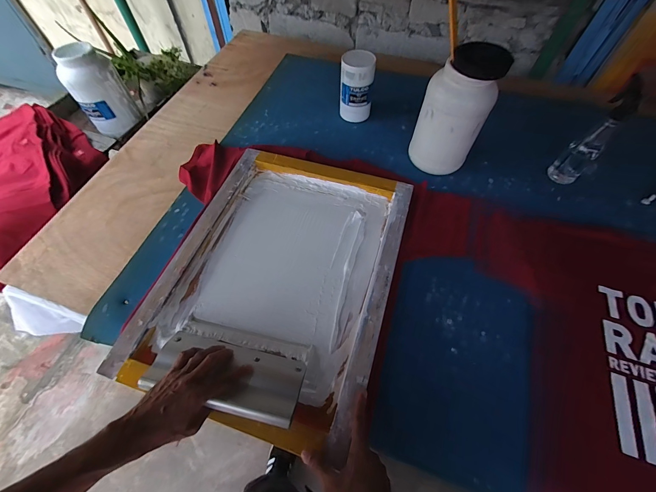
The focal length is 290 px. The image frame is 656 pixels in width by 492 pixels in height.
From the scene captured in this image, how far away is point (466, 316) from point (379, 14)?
1236 millimetres

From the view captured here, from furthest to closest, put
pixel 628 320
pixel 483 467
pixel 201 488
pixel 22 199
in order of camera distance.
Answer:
pixel 201 488, pixel 22 199, pixel 628 320, pixel 483 467

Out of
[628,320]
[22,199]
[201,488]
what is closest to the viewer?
[628,320]

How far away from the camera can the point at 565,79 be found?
1.156 metres

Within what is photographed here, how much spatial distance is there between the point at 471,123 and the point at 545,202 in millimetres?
307

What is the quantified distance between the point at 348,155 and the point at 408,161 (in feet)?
0.565

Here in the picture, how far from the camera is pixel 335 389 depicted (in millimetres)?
528

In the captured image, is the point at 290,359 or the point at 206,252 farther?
the point at 206,252

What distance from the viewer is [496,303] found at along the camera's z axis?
62.2 cm

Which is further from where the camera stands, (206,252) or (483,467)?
(206,252)

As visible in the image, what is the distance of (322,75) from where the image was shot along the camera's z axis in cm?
108.7

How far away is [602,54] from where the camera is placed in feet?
3.477

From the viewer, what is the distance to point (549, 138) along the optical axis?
84.2cm

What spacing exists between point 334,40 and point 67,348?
193.8 centimetres

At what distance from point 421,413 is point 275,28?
1568 mm

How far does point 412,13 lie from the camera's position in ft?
3.793

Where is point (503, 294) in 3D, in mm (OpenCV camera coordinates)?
(377, 105, 631)

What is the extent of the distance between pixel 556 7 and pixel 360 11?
2.286 ft

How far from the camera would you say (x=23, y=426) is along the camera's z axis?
50.57 inches

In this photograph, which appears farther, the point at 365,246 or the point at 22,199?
the point at 22,199

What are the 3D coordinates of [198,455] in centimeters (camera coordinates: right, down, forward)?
(-54.2, 87.6, 123.3)

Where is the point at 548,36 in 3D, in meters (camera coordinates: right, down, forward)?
(0.803, -0.763, 1.071)

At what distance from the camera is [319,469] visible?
0.419 metres
